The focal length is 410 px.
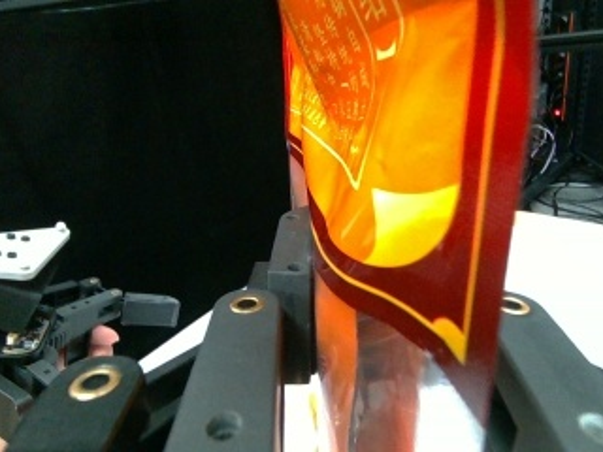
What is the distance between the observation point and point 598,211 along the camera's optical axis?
1.537 m

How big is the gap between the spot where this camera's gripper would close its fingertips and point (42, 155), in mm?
995

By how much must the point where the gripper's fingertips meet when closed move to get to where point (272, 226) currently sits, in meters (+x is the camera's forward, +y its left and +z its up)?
(1.217, 0.106, 0.005)

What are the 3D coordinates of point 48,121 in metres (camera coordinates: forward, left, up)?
(0.900, 0.545, 0.225)

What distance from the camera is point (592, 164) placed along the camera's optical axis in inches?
64.45

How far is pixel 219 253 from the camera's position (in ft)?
3.994

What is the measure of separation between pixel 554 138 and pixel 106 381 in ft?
6.684

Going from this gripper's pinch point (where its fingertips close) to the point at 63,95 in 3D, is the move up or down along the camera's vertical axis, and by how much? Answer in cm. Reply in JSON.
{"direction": "up", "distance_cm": 29.3}

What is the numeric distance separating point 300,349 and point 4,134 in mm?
1012

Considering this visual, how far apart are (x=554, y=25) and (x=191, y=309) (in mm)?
1813

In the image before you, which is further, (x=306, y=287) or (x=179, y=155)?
(x=179, y=155)

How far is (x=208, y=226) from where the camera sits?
1.180 m

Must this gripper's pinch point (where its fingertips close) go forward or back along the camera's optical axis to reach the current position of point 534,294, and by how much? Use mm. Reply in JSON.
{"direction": "forward", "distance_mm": 243}

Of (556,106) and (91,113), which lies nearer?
(91,113)

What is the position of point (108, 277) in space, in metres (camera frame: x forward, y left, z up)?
(1.030, 0.477, -0.129)

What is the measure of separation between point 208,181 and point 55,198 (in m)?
0.371

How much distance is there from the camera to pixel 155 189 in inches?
41.94

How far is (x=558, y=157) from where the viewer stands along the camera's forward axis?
1.743 m

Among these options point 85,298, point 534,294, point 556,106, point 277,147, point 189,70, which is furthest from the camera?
point 556,106

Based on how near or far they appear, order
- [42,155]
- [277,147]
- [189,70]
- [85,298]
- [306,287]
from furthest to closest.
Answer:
[277,147] → [189,70] → [42,155] → [85,298] → [306,287]

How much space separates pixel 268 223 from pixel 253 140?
26.5 centimetres

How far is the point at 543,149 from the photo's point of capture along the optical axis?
1.698m

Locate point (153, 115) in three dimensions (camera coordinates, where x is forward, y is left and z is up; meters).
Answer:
(1.027, 0.365, 0.273)

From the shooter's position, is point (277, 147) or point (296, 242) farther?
point (277, 147)

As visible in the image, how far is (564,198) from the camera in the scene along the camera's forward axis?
1664mm

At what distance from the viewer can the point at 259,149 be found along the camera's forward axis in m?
1.250

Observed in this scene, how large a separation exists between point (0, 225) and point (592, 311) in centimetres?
105.2
